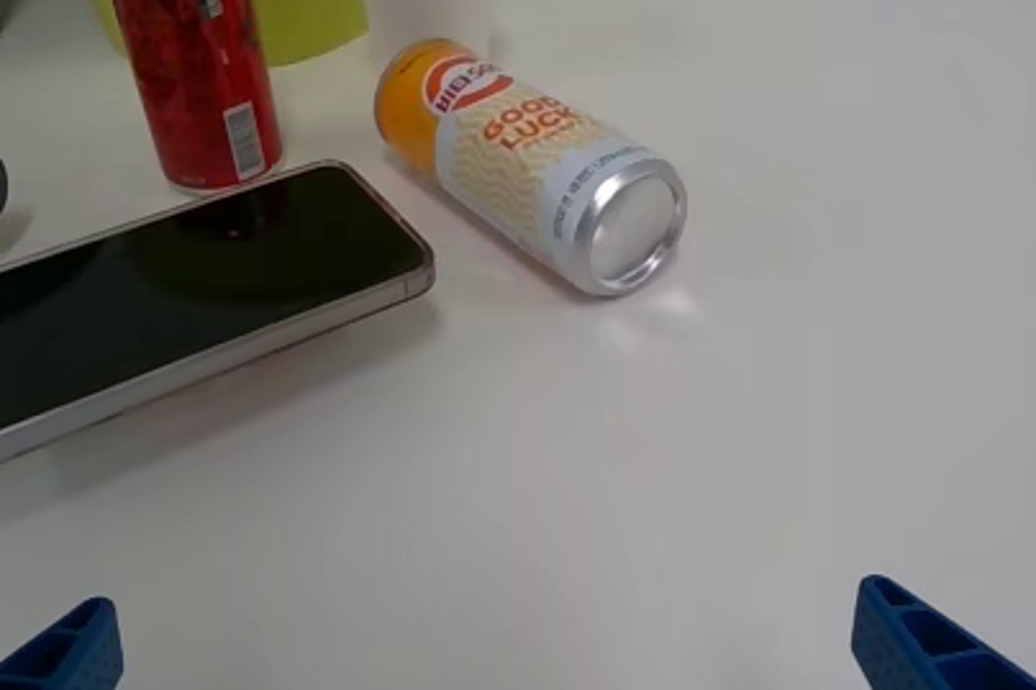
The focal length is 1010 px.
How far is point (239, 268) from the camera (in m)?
0.323
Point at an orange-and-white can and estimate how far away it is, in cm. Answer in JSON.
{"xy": [583, 201], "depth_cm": 32.8}
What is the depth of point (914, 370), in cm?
32.4
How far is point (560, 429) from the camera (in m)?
0.311
